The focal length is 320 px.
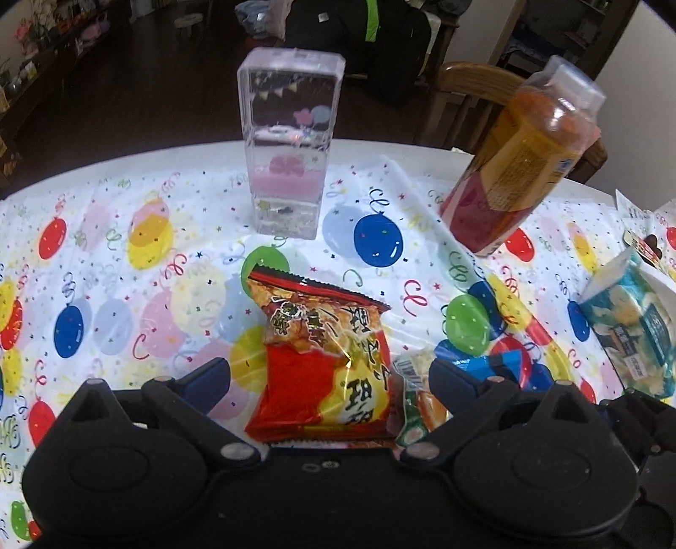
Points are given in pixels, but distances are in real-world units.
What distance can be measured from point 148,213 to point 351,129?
1.33 metres

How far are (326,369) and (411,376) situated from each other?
0.06 metres

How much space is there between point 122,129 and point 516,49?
325.2 cm

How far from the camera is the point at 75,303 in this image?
0.20 metres

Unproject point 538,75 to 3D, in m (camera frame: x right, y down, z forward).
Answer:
(0.137, -0.140, 0.139)

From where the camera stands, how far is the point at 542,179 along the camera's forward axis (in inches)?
6.84

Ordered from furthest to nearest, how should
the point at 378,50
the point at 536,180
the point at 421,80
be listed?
the point at 421,80 > the point at 378,50 > the point at 536,180

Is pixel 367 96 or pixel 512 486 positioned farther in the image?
pixel 367 96

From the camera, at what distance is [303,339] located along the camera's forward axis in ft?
0.51

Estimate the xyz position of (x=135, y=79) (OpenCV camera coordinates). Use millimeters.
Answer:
(-1349, -1425, 1486)

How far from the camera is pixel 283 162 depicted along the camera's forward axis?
17.8 centimetres

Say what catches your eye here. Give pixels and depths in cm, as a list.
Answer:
- red snack bag (325,359): 15.3 cm

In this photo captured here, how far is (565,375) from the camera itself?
21.1 cm

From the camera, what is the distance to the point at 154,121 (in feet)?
4.25

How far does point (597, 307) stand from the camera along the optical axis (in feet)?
0.78

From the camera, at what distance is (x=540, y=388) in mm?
217

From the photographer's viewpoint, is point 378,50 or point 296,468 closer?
point 296,468

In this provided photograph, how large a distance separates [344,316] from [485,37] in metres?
2.04
